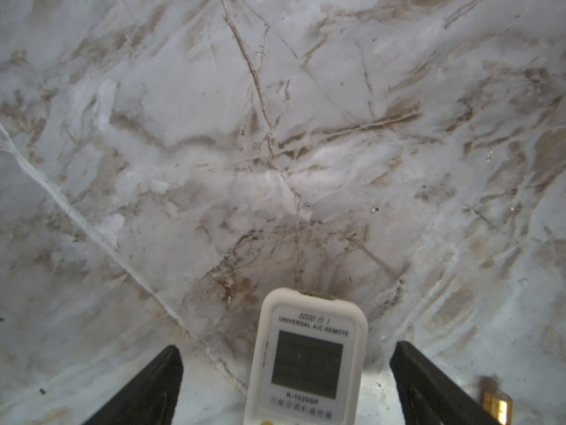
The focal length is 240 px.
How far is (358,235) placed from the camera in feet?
0.42

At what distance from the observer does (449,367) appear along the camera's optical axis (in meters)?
0.12

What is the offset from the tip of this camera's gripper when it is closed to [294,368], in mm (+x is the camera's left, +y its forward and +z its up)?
(-5, 16, -13)

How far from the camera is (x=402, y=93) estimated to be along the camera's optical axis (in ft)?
0.43

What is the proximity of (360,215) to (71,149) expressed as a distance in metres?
0.18

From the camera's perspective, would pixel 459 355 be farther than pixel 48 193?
No

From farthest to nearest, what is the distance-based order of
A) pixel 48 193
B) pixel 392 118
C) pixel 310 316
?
pixel 48 193
pixel 392 118
pixel 310 316

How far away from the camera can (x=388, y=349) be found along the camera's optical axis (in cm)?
12.1

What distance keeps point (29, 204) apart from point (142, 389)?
15.6 centimetres

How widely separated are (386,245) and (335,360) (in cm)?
5.9

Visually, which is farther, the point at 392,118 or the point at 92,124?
the point at 92,124

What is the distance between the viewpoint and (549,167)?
0.12 metres

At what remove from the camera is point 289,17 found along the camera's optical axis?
145 mm

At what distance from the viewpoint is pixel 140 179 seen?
147 mm

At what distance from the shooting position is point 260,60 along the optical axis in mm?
144

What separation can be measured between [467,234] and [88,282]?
21.7cm

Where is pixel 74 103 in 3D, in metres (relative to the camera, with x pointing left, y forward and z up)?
(0.133, 0.157, 0.064)

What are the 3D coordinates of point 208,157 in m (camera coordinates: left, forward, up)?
(0.044, 0.143, 0.030)

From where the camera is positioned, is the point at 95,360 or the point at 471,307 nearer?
the point at 471,307

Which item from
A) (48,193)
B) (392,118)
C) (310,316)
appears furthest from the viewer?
(48,193)

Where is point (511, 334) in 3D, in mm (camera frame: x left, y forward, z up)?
(-114, 114, -57)

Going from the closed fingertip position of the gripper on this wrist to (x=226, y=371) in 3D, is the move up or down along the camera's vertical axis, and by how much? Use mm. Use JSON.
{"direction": "down", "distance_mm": 28}

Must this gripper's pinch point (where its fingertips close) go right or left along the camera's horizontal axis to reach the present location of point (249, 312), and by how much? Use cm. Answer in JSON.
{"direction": "left", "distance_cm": 1.9}

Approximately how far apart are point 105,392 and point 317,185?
0.551 feet

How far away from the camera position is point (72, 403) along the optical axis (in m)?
0.14

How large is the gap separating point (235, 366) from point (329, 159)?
120mm

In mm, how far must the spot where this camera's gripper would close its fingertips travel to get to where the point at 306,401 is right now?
32
